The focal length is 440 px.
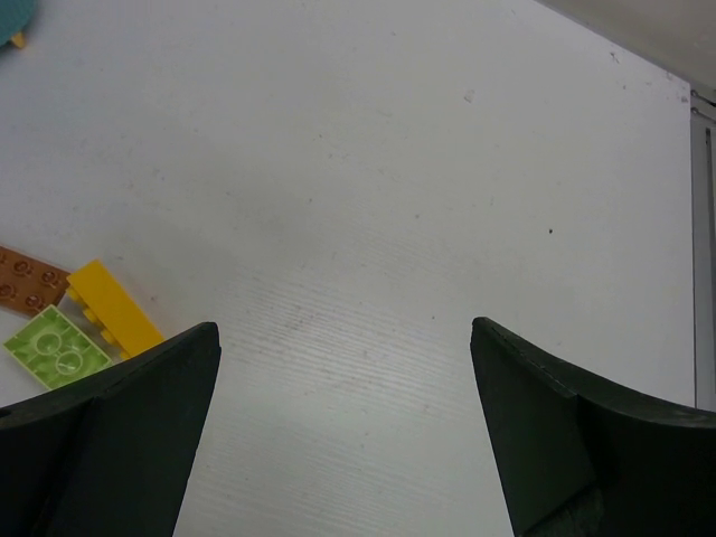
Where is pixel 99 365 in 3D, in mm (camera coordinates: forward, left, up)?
(245, 146, -52)

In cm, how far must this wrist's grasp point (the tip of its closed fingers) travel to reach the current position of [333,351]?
16.1

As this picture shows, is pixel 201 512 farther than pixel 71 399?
Yes

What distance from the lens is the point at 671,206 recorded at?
0.448 metres

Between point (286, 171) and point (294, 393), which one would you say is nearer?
point (294, 393)

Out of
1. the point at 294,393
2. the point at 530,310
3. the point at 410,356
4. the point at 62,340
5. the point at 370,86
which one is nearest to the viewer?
the point at 62,340

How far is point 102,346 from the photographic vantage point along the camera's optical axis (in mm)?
261

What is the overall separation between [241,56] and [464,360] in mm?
301

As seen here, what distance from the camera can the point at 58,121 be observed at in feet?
0.993

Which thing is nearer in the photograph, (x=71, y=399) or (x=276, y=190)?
(x=71, y=399)

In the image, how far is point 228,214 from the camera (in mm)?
315

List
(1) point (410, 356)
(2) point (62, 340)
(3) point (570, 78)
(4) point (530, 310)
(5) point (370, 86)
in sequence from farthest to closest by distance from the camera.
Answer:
(3) point (570, 78) > (5) point (370, 86) > (4) point (530, 310) > (1) point (410, 356) > (2) point (62, 340)

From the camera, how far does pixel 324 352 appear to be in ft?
0.995

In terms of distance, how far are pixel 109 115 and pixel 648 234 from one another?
48.0 cm

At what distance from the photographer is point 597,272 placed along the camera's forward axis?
0.393 meters

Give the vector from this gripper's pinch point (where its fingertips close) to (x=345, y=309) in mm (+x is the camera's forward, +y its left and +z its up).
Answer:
(168, 6, -8)

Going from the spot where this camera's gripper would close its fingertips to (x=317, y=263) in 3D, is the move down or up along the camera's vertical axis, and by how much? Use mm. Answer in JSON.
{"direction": "up", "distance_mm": 25}

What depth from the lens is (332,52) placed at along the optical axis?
387 millimetres

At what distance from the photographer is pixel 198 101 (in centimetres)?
33.7

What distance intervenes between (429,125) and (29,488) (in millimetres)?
381

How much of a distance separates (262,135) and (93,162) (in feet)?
0.391

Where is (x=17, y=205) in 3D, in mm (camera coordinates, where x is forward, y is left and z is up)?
(279, 219, 42)

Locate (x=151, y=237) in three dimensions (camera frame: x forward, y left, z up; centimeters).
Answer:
(29.6, 14.0, 2.3)

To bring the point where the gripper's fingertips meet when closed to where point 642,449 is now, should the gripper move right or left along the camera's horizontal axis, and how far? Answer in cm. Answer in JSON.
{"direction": "right", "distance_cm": 4.2}

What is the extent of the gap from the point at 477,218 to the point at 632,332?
0.170 metres

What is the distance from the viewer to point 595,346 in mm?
367

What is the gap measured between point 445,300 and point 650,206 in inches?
10.24
